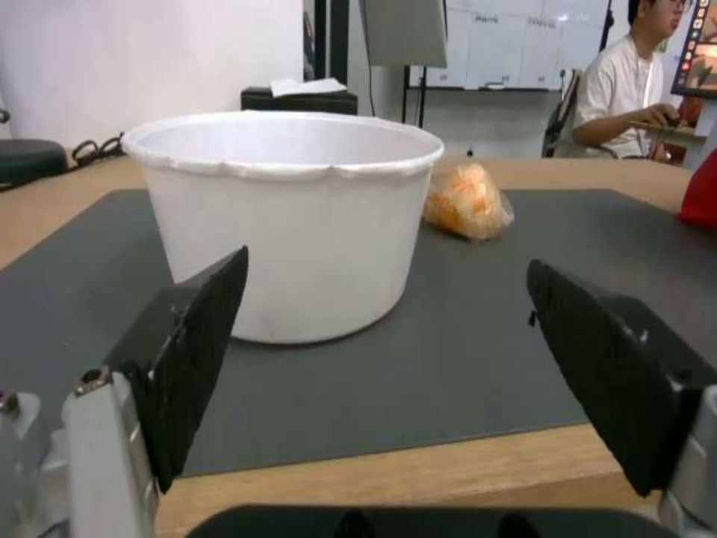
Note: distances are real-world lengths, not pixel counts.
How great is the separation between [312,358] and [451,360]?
3.72 inches

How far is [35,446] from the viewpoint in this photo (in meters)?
0.070

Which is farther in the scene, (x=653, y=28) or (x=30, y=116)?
(x=653, y=28)

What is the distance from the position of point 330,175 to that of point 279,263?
0.052m

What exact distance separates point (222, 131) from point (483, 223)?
280 mm

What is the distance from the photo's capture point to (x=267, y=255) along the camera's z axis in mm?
214

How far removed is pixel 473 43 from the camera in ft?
8.836

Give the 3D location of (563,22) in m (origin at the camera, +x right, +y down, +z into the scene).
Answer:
(1.578, -1.446, 2.777)

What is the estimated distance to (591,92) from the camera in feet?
6.028

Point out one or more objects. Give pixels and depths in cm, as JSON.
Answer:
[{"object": "bowl", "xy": [284, 225], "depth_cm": 20.6}, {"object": "knotted bag", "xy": [467, 202], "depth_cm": 38.9}]

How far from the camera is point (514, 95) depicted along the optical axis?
3019 mm

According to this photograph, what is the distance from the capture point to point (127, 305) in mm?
276

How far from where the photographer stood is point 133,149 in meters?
0.215

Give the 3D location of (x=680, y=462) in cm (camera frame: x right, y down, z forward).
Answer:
(6.4, 2.8, 7.2)

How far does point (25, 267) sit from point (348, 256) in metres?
0.295

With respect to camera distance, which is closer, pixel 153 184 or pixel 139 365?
pixel 139 365

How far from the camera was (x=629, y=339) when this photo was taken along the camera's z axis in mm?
80

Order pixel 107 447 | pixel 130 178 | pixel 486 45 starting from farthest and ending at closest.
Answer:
pixel 486 45
pixel 130 178
pixel 107 447
